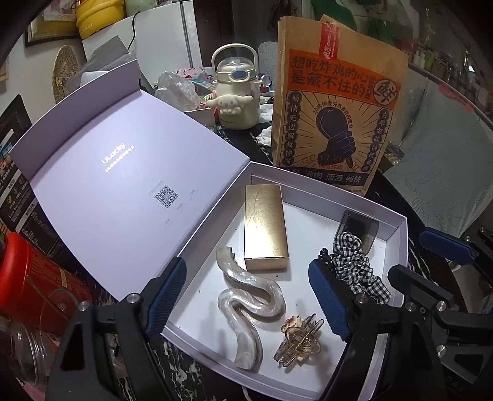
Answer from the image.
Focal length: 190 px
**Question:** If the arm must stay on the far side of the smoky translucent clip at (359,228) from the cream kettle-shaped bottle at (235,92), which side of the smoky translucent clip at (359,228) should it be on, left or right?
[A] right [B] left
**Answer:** A

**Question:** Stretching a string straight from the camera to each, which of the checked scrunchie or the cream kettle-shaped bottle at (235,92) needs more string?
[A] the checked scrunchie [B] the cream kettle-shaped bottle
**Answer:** B

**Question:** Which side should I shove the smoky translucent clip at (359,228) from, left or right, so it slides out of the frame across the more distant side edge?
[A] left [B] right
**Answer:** B

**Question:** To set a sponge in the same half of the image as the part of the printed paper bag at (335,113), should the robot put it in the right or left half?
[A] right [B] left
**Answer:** A

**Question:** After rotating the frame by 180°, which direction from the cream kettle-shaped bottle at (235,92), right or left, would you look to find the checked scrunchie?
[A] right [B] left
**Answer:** B

